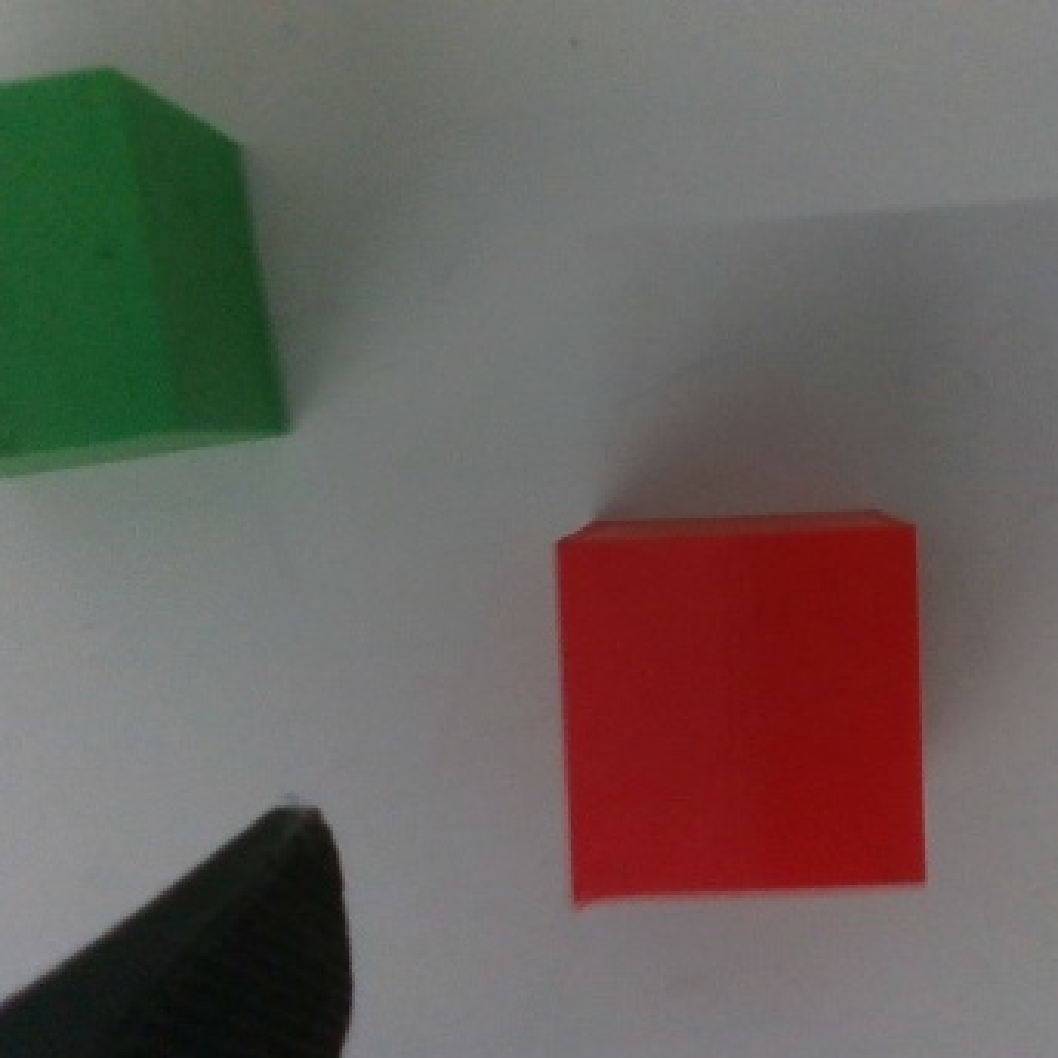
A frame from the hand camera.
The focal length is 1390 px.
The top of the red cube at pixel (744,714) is 54mm above the table.
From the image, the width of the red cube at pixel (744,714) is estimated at 47mm.
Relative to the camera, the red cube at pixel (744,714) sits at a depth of 186mm.
